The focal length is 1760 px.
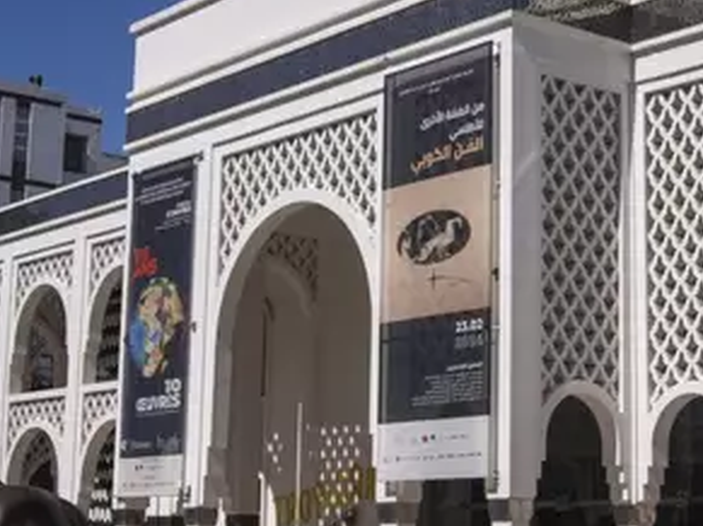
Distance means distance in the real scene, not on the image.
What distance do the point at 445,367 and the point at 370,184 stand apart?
90.2 inches

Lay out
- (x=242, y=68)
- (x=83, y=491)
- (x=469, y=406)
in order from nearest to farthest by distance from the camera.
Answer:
(x=469, y=406), (x=242, y=68), (x=83, y=491)

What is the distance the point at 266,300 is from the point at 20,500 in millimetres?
13439

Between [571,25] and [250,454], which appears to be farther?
[250,454]

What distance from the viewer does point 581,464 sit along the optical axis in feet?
62.8

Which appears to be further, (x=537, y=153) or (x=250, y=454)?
(x=250, y=454)

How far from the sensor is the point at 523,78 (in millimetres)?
14853

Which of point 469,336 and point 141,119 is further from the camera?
point 141,119

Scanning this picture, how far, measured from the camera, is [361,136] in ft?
55.0

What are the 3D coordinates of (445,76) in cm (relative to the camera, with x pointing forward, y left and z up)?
(1544, -83, 165)

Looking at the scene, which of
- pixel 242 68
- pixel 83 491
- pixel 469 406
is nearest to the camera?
pixel 469 406

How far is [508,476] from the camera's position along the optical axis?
46.9 ft

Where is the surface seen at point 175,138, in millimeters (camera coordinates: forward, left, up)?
(19570, 1957, 1383)

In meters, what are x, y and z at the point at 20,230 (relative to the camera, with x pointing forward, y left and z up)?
(24.76, 4.62, 0.46)

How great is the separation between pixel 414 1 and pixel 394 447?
13.4 ft

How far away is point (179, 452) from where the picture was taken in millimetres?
18731

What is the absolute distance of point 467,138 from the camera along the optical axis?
1507 cm

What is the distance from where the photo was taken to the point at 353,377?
2131 centimetres

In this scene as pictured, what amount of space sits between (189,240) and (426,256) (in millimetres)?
4351

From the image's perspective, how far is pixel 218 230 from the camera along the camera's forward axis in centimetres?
1863

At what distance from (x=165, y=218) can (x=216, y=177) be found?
3.49 ft

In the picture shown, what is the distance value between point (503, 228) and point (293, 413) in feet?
25.5

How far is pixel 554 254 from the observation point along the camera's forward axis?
14.9 m
